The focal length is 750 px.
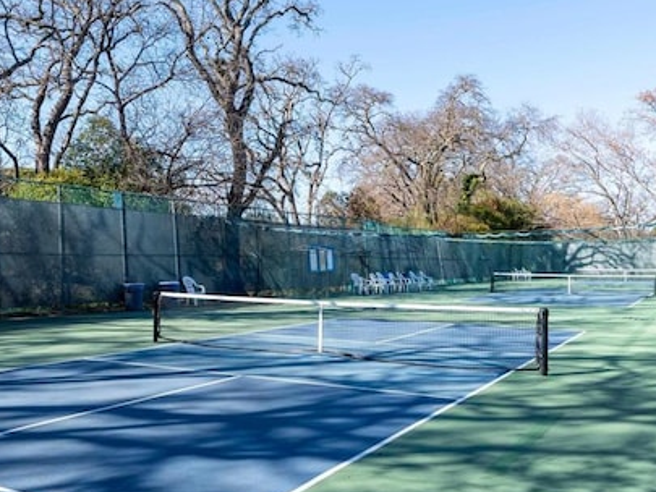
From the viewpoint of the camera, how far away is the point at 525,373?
30.7 ft

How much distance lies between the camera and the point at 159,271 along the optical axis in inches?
844

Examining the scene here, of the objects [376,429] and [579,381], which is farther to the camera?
[579,381]

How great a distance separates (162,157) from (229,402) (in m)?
26.8

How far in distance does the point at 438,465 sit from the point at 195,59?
1127 inches

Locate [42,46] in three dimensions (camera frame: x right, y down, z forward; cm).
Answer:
(-1122, -786, 2978)

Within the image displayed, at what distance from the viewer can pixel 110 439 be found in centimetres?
579

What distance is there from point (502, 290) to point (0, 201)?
20.8 metres

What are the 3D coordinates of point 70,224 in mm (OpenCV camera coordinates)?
(-6483, -545, 18939)

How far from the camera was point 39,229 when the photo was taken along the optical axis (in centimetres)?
1815

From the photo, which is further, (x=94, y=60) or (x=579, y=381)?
(x=94, y=60)

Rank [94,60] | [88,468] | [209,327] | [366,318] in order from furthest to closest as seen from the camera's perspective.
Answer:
[94,60], [366,318], [209,327], [88,468]

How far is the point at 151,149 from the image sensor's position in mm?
32547

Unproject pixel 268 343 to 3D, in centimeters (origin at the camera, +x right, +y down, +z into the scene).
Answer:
(-98, 161, 1229)

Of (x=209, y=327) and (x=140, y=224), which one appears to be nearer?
(x=209, y=327)

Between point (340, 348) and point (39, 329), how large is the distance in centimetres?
665

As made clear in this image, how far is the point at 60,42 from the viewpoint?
1179 inches

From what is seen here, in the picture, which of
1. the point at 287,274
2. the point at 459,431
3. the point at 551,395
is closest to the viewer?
the point at 459,431

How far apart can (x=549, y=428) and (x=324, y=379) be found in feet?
9.85

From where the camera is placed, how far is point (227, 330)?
48.1 feet

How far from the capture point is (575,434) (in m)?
6.15

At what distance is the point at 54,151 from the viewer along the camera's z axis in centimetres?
3265

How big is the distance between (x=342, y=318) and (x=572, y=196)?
47725 millimetres
